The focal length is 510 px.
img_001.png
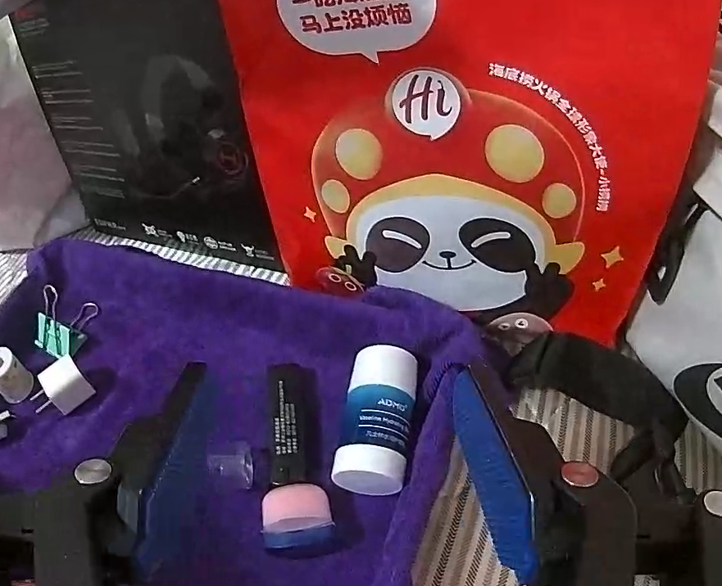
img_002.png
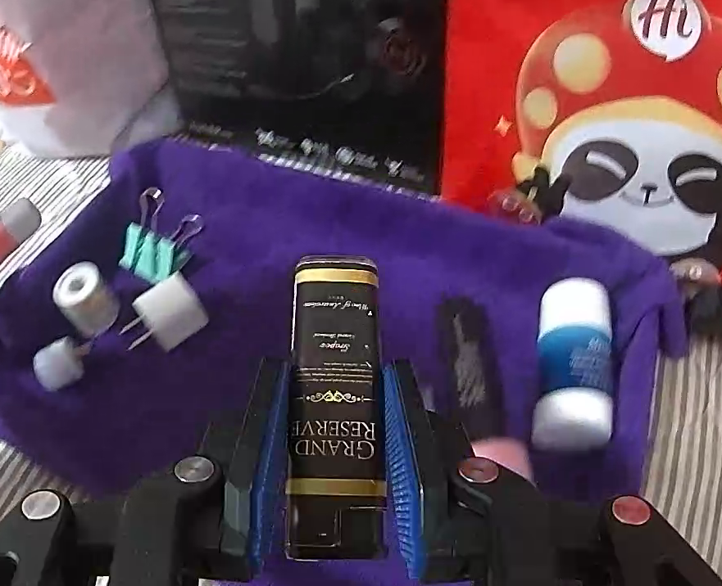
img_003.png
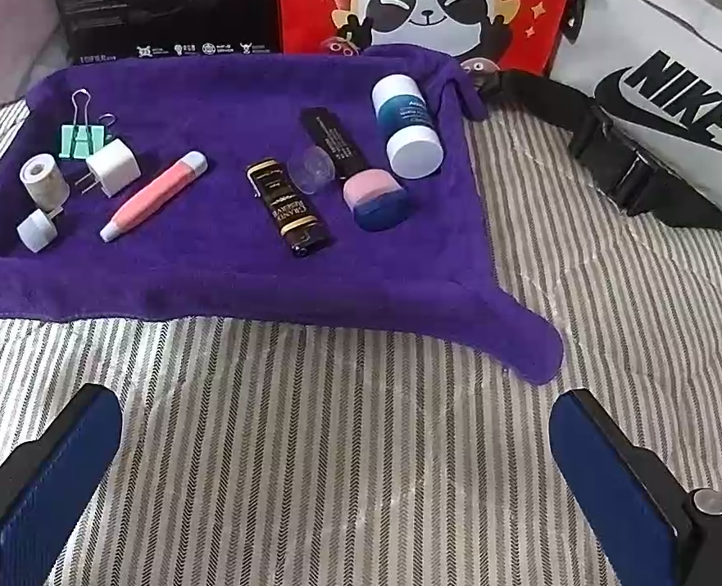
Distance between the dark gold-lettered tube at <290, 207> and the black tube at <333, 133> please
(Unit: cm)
7 cm

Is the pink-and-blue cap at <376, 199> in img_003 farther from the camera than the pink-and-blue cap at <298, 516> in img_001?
yes

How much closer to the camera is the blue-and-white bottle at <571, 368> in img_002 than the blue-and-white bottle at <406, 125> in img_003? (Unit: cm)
11 cm

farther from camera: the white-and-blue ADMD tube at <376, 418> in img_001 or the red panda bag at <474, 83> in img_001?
the white-and-blue ADMD tube

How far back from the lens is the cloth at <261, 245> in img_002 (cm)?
30 cm

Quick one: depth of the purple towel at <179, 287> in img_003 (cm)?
25 cm

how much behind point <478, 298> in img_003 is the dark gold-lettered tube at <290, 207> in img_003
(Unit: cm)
5 cm

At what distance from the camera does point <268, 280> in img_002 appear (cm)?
28 cm

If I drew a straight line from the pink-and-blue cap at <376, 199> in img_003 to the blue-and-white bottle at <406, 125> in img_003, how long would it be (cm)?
6 cm

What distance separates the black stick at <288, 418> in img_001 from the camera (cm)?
27 cm

